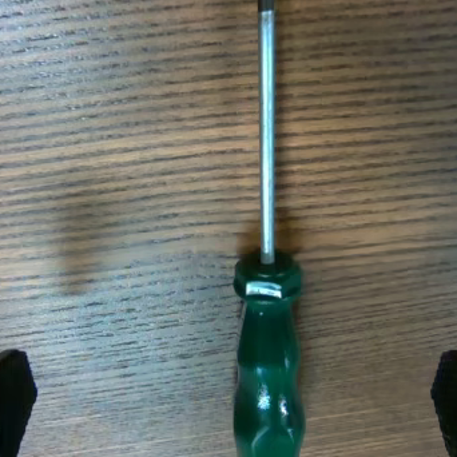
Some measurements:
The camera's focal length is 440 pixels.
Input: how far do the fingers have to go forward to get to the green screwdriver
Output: Close to 8 mm.
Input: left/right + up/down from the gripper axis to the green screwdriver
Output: 8 mm right and 18 mm up, then it's aligned.
